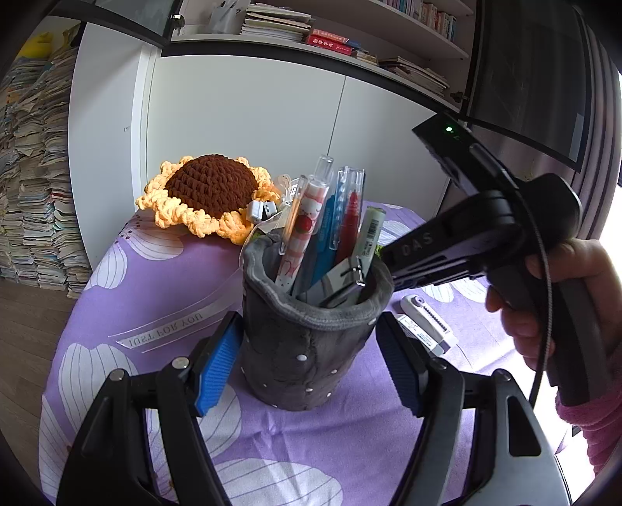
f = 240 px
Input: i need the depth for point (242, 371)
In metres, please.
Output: 0.145 m
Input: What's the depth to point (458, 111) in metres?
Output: 0.666 m
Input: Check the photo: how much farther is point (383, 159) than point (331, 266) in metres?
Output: 0.600 m
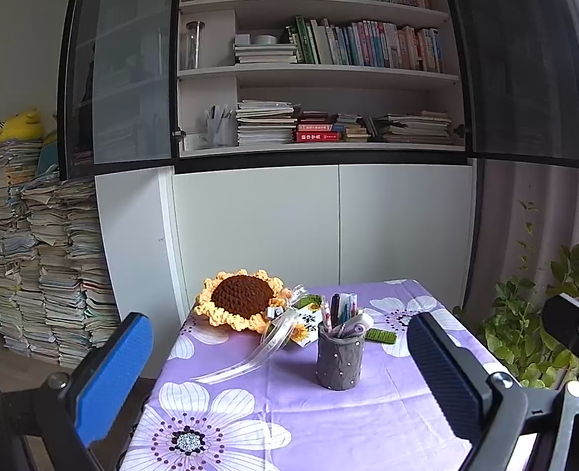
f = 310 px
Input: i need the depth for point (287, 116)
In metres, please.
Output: 0.935 m
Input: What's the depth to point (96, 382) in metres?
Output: 0.066 m
